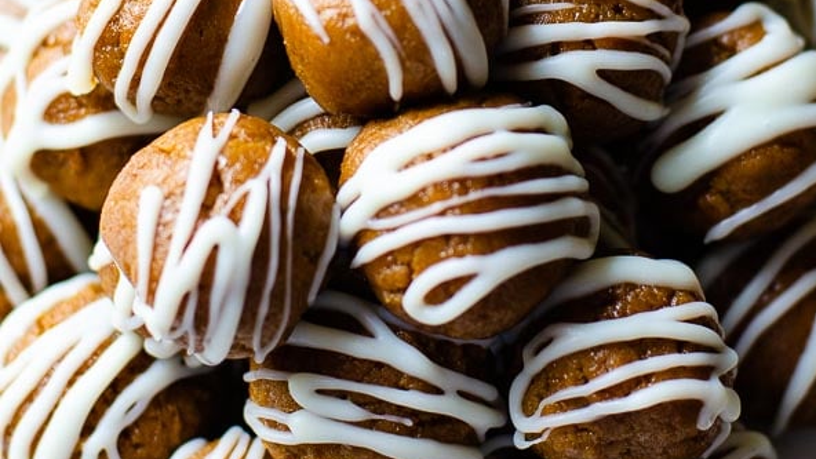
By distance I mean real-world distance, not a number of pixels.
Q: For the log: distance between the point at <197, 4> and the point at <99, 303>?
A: I'd say 0.043 m.
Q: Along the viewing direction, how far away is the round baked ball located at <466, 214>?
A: 0.251 m or so.
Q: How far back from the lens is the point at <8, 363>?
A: Depth: 0.276 m.
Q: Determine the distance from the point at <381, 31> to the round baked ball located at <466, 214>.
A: Somewhere around 0.023 m.
